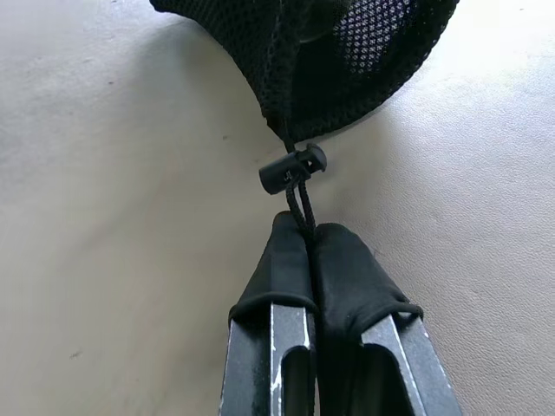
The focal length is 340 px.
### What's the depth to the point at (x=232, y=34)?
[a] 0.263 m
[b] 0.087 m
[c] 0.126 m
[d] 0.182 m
[c]

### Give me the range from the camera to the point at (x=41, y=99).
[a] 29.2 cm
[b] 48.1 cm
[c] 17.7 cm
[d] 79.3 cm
[c]

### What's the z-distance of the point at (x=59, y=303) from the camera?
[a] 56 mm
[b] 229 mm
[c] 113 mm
[c]

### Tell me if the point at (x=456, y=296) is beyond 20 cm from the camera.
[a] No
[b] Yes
[a]

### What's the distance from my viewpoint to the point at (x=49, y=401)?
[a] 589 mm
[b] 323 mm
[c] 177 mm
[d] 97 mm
[d]

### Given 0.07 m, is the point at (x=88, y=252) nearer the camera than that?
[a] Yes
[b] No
[b]

